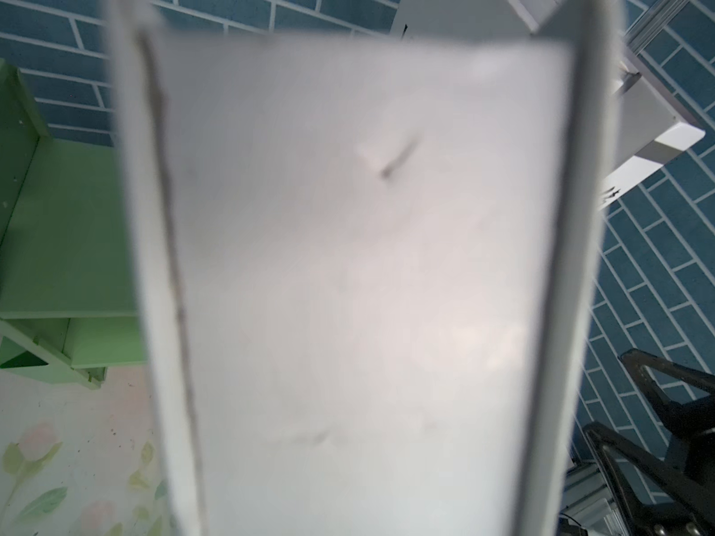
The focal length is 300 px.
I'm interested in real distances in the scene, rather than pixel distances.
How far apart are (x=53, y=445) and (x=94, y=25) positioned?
1.790ft

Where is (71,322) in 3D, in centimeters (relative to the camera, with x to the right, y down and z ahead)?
(-37.4, 6.6, 38.7)

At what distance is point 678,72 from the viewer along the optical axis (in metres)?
0.601

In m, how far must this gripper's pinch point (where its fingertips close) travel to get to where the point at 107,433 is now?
0.540

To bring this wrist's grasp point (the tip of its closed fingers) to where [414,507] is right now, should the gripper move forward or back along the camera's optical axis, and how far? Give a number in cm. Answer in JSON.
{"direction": "back", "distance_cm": 3.0}

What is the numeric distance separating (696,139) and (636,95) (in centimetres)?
4.9

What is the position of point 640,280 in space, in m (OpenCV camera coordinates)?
(0.603, 0.027, 0.645)

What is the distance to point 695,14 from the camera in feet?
1.919

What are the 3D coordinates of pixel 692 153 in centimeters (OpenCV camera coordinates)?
(62.2, -19.6, 58.2)

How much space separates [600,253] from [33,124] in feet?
3.234

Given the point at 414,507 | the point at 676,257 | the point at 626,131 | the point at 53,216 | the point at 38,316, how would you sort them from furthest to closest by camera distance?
the point at 676,257
the point at 53,216
the point at 38,316
the point at 626,131
the point at 414,507

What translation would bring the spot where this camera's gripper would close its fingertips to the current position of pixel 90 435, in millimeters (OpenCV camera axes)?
(-396, 174, 337)

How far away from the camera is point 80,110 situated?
50.2cm

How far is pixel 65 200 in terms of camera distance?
0.313 meters

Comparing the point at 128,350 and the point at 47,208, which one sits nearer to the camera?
the point at 47,208

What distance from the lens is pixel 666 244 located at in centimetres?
60.8

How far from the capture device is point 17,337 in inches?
10.88

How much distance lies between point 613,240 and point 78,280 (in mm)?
931

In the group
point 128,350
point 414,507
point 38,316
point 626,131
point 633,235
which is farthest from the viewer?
point 633,235

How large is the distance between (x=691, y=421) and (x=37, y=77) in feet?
2.769

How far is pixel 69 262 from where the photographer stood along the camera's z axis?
0.935 ft

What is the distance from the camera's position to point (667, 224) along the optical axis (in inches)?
23.93

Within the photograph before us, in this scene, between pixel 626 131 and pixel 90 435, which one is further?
pixel 90 435

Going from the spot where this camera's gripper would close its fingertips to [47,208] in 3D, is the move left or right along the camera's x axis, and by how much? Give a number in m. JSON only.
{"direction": "left", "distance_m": 0.307}

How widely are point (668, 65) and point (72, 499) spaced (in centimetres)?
120.6

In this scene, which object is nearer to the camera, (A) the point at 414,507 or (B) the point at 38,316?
(A) the point at 414,507

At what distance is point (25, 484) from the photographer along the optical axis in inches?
14.89
